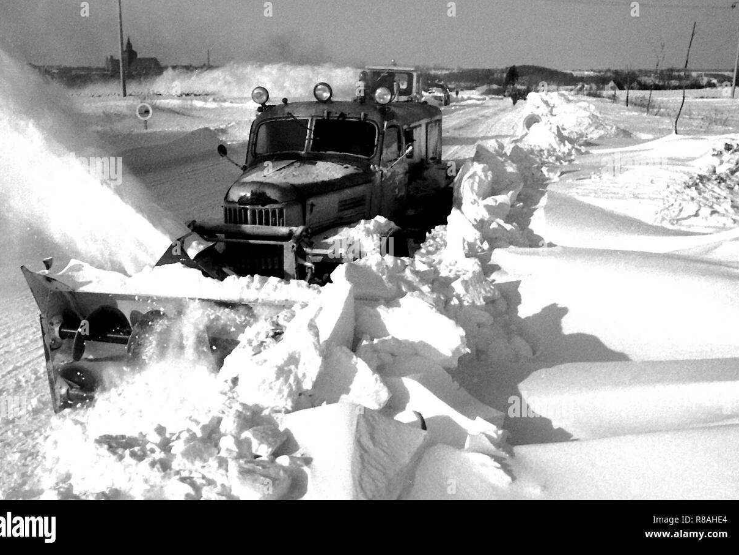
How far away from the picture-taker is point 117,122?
22.8 m

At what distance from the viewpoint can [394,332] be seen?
4.80 m

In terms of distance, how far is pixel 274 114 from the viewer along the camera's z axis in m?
8.22

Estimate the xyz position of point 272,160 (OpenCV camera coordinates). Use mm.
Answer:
(-1106, -1335, 7940)

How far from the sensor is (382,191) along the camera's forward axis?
26.3 feet

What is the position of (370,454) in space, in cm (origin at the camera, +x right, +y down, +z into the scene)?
(1, 86, 340)

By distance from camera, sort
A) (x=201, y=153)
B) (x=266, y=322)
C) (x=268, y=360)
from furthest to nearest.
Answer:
(x=201, y=153) → (x=266, y=322) → (x=268, y=360)

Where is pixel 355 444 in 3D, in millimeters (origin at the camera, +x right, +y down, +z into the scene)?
(-69, 814, 3410)

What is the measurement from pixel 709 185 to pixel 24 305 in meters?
9.84

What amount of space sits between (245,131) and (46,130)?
13305 mm

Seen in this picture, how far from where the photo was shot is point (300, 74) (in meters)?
21.6

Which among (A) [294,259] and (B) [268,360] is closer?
(B) [268,360]

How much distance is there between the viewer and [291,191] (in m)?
6.76

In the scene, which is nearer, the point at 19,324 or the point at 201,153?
the point at 19,324

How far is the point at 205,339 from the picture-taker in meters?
5.10

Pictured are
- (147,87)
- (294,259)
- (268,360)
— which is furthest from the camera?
(147,87)

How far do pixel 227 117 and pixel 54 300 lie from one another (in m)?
26.6

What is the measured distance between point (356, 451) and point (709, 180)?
1006cm

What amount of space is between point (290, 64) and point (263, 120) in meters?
15.1

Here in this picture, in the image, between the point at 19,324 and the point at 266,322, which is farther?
the point at 19,324

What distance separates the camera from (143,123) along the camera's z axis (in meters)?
24.2

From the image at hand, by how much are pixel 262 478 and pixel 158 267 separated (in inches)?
130

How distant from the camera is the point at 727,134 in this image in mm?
19172
